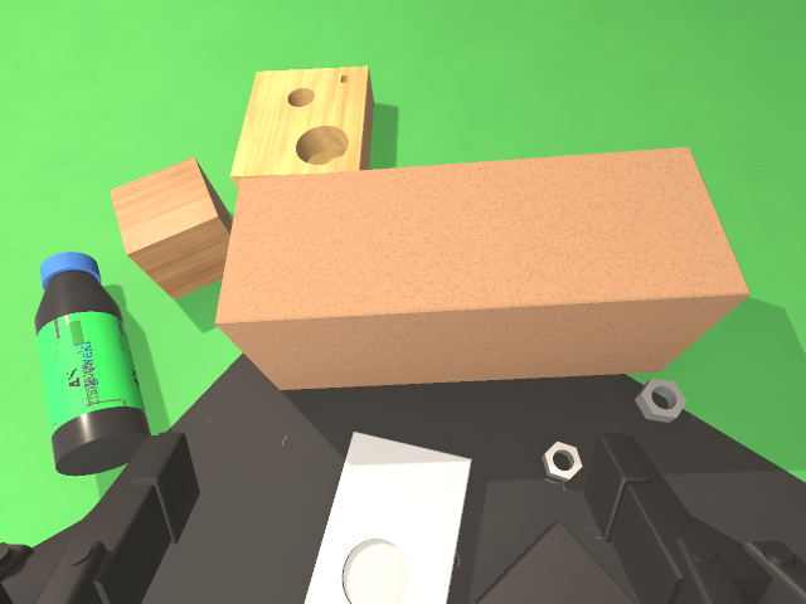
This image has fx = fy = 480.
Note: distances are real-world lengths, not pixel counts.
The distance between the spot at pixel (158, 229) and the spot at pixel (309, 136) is 12 cm.
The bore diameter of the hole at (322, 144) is 4 cm.
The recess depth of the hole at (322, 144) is 2 cm.
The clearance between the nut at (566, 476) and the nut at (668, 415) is 4 cm.
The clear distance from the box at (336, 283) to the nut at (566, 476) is 4 cm.
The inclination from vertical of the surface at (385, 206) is 90 deg.
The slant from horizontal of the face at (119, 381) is 62 deg.
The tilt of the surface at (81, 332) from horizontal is 26 deg.
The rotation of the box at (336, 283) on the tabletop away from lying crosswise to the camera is 1 deg.
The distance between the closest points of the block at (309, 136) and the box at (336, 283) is 5 cm.
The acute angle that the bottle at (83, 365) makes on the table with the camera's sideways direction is 63 deg.
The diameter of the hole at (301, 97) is 2 cm.
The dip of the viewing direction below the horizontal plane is 62 deg.
